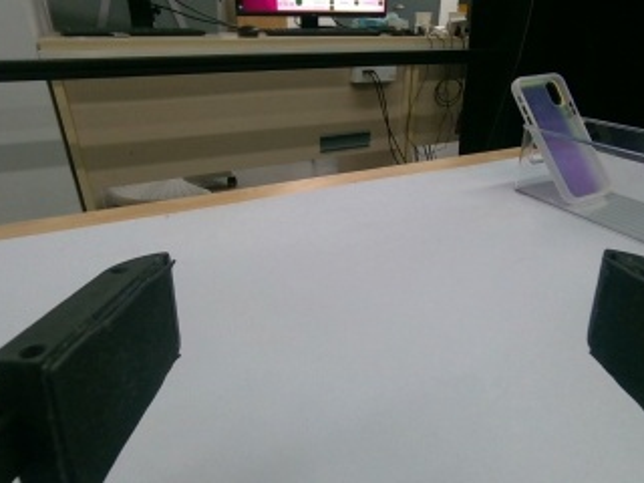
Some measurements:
Query: Estimate the distance between the camera and the surface at (286,198). Report lengths in m. No need to be exact. Digits only.
Result: 0.5
Query: camera to the surface at (566,401) longer than camera to the surface at (244,87)?
Result: no
Query: Give an estimate of the distance between the surface at (238,131) and the surface at (566,401). Report lengths in m. No need to be exact. Digits only.
Result: 1.4
Query: which is nearer, the surface at (504,101) or the surface at (212,63)
Result: surface at (212,63)
Query: The surface at (159,99): more than 2 m from the lens or not?
Result: no
Query: Say the depth of the surface at (238,131). Report lengths in m. No need to be exact. Digits only.
Result: 1.5
